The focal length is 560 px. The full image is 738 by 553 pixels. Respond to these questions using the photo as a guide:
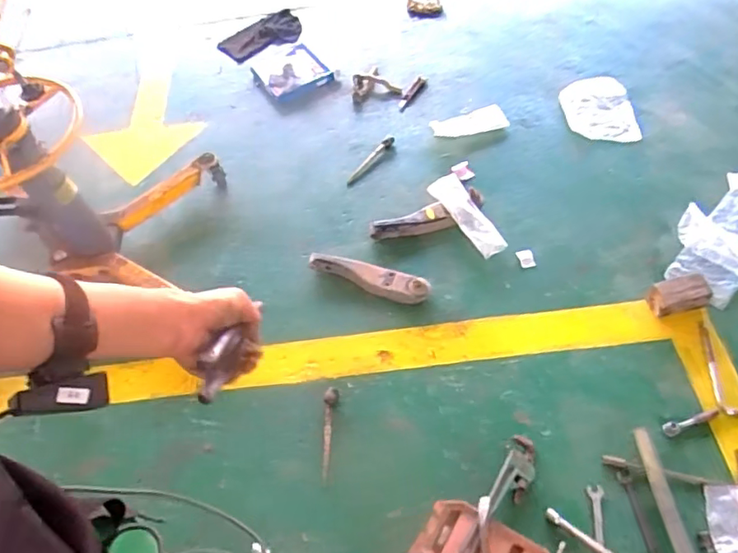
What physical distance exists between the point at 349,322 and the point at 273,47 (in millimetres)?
1171

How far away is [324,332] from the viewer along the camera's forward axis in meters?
1.54

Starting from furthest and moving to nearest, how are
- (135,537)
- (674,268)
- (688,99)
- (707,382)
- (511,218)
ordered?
(688,99) > (511,218) > (674,268) > (707,382) > (135,537)

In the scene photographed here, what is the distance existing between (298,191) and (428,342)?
670mm

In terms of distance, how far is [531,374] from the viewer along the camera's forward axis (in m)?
1.39

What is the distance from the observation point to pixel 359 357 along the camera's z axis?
1.45 m

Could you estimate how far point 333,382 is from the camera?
4.654 ft

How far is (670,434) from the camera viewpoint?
1287 millimetres

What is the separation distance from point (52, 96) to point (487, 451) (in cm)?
126.8

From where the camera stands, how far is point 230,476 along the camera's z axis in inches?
51.14

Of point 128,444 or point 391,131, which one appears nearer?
point 128,444

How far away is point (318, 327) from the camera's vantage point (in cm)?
155.2

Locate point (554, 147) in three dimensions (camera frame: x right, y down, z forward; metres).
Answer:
(0.602, -0.418, 1.822)

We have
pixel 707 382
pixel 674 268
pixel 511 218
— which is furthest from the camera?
pixel 511 218

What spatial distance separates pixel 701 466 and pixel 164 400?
1.27 meters

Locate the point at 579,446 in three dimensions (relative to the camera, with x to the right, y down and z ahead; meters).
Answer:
(0.482, 0.390, 1.287)

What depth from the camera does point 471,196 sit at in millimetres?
1647

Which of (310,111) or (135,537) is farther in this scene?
(310,111)

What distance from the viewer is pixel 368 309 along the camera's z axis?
5.051 ft

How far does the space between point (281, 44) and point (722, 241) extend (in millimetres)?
1608

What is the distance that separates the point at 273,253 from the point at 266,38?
95.8 cm

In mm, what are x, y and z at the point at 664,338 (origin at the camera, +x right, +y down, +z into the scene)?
(743, 157, 1414)
